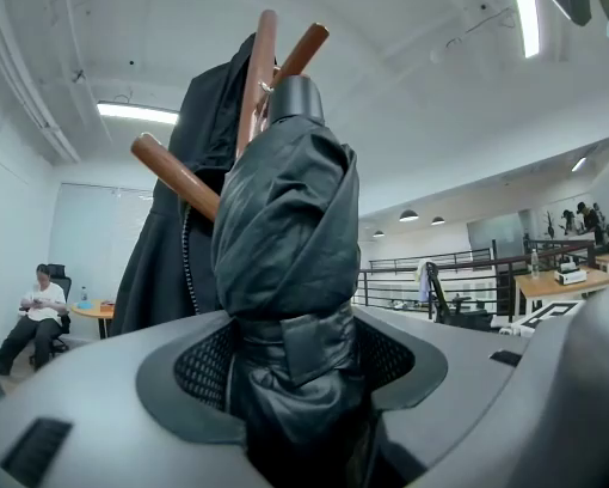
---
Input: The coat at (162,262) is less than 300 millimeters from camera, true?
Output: yep
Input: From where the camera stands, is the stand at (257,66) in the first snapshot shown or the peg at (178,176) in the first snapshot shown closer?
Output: the peg
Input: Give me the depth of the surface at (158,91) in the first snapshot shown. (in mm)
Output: 1600 millimeters
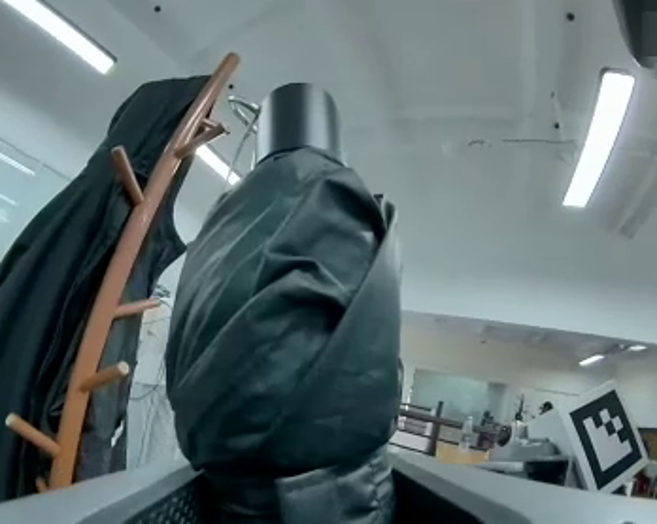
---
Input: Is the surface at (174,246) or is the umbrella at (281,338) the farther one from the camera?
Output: the surface at (174,246)
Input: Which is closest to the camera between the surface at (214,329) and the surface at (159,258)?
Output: the surface at (214,329)
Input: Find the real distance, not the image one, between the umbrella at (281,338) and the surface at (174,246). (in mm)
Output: 547 millimeters
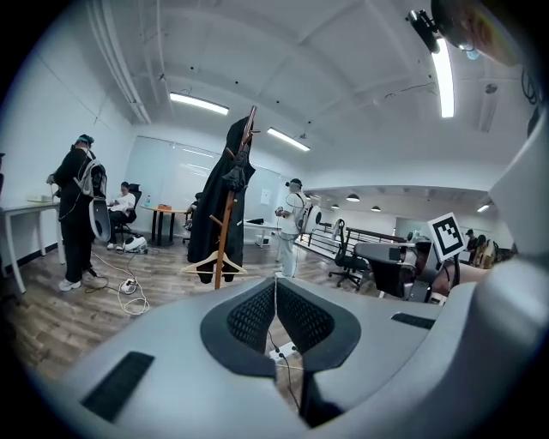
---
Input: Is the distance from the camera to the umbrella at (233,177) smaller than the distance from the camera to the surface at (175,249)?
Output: yep
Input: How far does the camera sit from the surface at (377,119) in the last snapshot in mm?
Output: 2124 millimeters
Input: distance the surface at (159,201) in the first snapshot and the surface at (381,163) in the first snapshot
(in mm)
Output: 3879 millimeters
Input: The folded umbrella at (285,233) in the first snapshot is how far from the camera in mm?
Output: 74 millimeters
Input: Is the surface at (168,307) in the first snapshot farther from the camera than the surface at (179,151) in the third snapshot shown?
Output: nope
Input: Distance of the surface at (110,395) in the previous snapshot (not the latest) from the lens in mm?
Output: 333 millimeters
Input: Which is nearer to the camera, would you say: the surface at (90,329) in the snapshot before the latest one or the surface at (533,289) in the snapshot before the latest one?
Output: the surface at (90,329) in the snapshot before the latest one
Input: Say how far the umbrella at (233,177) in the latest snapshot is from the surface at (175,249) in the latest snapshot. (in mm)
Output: 2569 millimeters
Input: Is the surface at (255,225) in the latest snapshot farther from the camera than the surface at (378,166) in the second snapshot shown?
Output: nope
